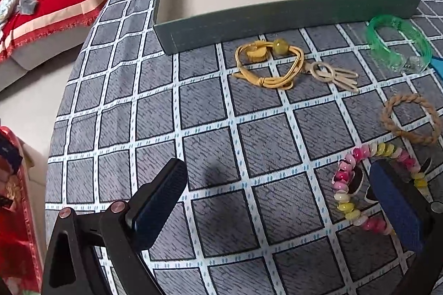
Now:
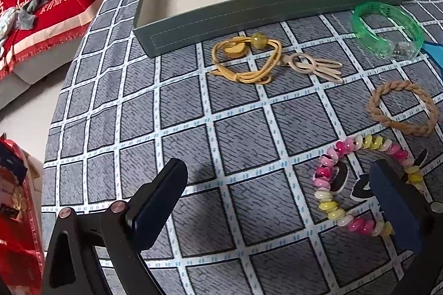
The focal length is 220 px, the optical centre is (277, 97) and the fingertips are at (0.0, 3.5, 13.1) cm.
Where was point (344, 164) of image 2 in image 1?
[359, 169]
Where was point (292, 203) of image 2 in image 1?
[313, 204]
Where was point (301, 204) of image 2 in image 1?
[321, 205]
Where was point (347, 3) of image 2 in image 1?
[362, 14]
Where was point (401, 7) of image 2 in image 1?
[410, 21]
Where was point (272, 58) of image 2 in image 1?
[295, 65]
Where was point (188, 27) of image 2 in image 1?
[210, 27]
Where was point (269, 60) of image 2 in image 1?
[292, 67]
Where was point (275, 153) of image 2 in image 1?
[298, 157]
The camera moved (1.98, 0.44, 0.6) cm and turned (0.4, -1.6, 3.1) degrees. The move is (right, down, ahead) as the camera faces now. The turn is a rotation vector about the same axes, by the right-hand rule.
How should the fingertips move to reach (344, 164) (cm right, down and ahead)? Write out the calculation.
In image 1: (359, 169)
Lens distortion: too large to triangulate
Estimated depth ≈ 12.3 cm
Right of the camera ≈ 4.0 cm
Down from the camera ≈ 4.0 cm
Offset = (right, down, depth) - fingertips = (4.0, 4.0, 12.3) - (0.0, 3.5, 13.1) = (4.0, 0.5, -0.8) cm
Between the fingers? maybe
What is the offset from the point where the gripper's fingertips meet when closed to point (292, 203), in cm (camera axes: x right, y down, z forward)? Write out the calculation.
In image 1: (313, 204)
Lens distortion: too large to triangulate
Estimated depth ≈ 11.2 cm
Right of the camera ≈ 0.8 cm
Down from the camera ≈ 5.9 cm
Offset = (right, down, depth) - fingertips = (0.8, 5.9, 11.2) - (0.0, 3.5, 13.1) = (0.8, 2.4, -1.9) cm
Between the fingers? no
